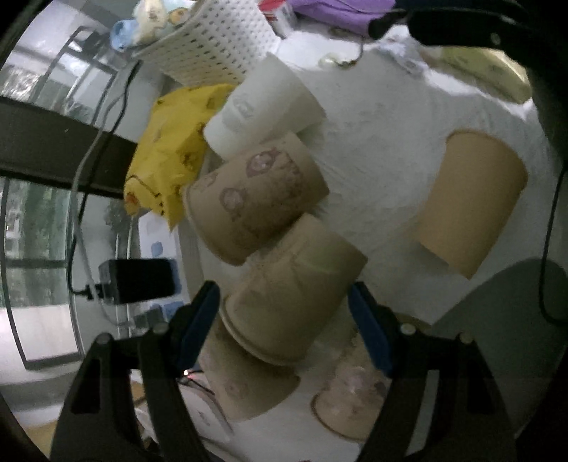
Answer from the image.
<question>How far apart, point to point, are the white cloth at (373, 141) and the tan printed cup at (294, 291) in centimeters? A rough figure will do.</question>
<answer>12 cm</answer>
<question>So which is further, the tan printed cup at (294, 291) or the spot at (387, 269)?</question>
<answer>the spot at (387, 269)</answer>
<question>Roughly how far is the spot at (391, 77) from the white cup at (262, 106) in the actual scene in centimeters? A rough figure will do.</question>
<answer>12 cm</answer>
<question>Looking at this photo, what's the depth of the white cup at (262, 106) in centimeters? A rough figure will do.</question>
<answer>12 cm</answer>
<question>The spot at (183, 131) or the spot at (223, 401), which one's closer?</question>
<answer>the spot at (223, 401)</answer>
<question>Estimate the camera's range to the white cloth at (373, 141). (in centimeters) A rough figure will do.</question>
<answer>14 cm</answer>
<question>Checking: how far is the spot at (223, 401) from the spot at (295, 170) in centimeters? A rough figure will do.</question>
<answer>16 cm</answer>
